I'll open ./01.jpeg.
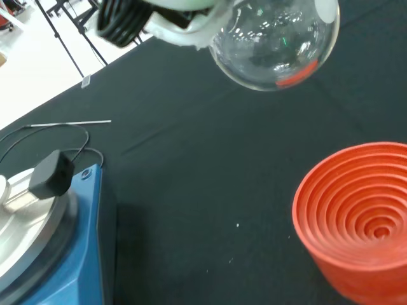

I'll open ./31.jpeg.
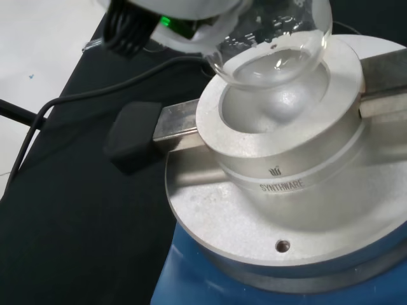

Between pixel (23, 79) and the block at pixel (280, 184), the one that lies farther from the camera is pixel (23, 79).
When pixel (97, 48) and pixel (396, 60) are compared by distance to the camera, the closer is pixel (396, 60).
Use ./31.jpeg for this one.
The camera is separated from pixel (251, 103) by 19.3 cm.
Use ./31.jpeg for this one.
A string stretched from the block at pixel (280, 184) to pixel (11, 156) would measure 223.4 cm.
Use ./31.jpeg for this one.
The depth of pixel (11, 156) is 212.3 cm.
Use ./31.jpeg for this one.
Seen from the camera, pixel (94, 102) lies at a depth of 49.7 cm.
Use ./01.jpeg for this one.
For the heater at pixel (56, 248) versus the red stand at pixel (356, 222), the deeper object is the heater.
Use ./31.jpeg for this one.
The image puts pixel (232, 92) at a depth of 19.3 cm.
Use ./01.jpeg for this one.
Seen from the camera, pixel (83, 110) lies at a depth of 69.6 cm.
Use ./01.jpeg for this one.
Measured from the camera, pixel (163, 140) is 49.9 cm away.
